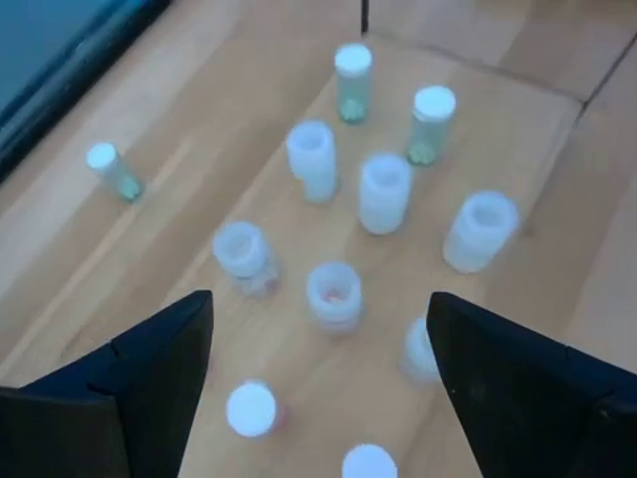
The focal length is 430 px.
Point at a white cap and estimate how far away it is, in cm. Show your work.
Position in the image: (252, 404)
Edge pixels: (251, 381), (251, 437)
Size in the image = 437 - 381 = 56 px
True size ≈ 2.7 cm
Distance = focal length · true size / size in the image = 430 · 2.7 / 56 = 20.7 cm
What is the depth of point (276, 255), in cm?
32.6
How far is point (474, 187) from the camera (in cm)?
32.6
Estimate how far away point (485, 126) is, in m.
0.35
